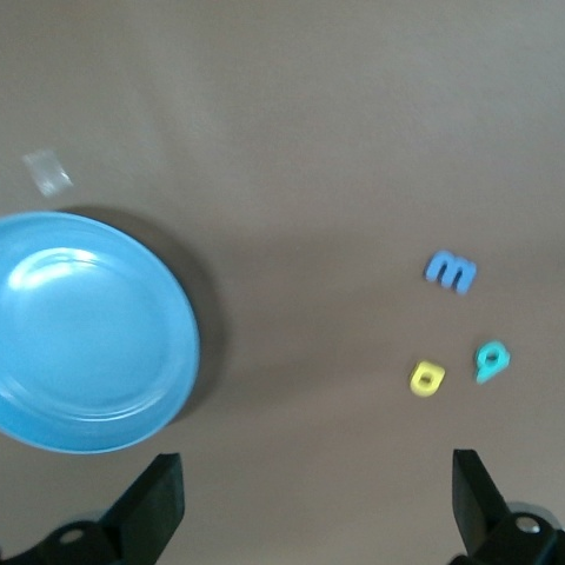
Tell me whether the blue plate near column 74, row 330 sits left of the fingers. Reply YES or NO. YES
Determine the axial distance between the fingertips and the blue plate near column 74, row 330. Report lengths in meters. 0.204 meters
